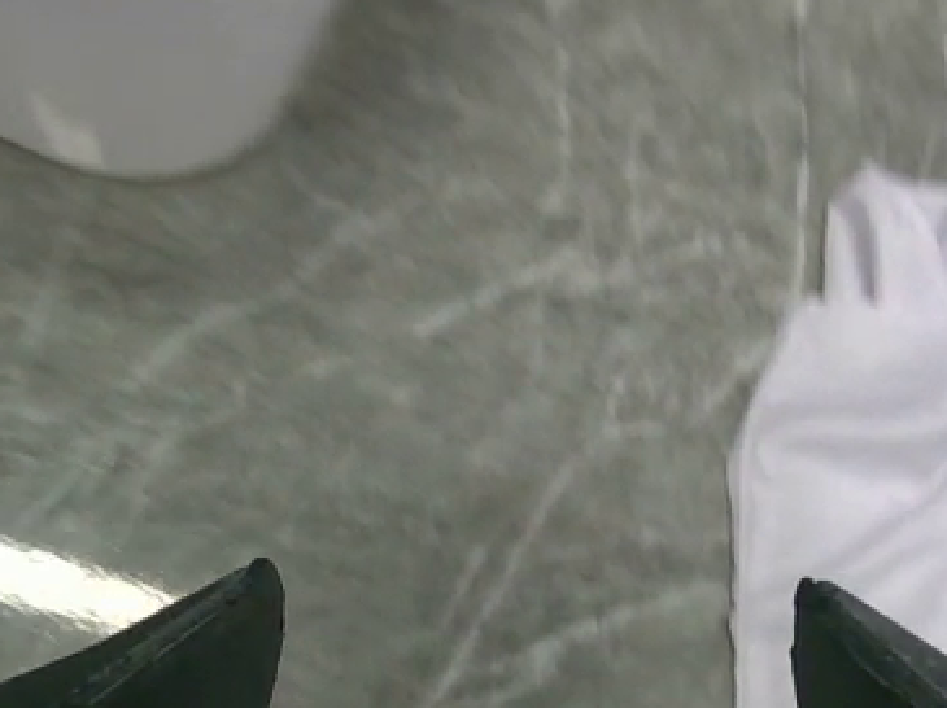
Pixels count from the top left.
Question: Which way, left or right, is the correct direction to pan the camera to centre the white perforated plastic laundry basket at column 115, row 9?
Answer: Left

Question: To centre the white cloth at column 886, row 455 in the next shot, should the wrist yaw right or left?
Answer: Right

